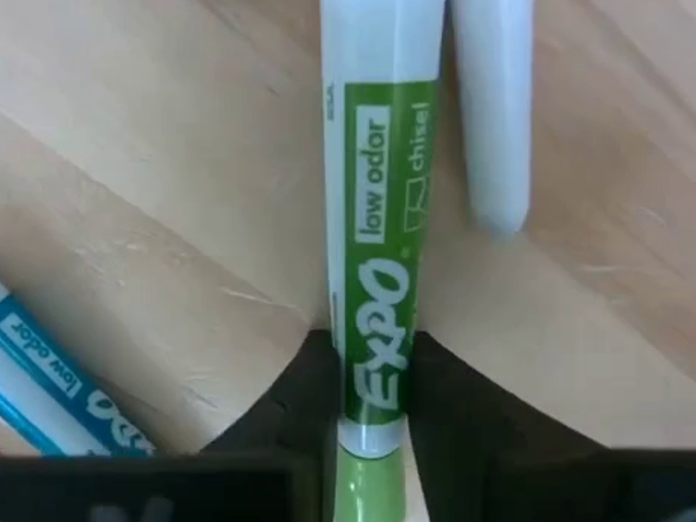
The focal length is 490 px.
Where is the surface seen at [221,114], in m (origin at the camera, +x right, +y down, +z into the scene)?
(-0.022, -0.026, 0.086)

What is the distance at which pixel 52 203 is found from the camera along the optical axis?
0.093 m

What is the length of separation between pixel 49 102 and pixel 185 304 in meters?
0.046

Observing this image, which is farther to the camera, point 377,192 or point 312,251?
point 312,251

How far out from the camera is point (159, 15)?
0.079 metres

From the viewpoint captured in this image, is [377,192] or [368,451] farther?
[368,451]

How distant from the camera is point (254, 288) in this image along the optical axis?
3.94 inches

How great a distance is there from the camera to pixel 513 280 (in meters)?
0.099

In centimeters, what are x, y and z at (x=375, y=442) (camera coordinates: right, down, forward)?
(0.5, 3.6, 9.8)

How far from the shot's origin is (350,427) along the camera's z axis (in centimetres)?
9.7

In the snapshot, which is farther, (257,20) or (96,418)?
(96,418)

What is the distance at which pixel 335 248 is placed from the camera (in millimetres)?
84

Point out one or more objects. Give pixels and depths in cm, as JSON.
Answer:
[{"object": "white marker", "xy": [495, 112], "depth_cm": 7.6}, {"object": "blue marker", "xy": [3, 353], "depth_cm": 8.9}, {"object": "green marker", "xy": [377, 248], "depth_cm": 8.0}]

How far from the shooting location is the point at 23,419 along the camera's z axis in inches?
3.64

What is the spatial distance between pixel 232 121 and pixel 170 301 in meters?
0.040

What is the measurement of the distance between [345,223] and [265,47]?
0.106 ft

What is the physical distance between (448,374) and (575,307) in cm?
3.6

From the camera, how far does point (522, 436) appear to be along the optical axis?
0.207 feet
